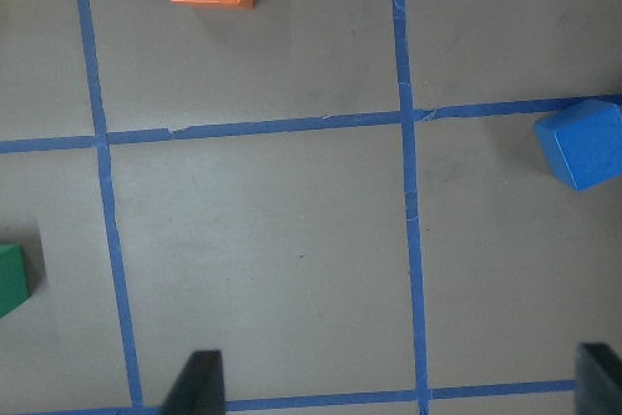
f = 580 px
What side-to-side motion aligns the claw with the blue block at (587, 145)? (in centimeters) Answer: 15.4 to the right
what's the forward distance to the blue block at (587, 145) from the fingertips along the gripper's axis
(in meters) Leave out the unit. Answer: 0.253
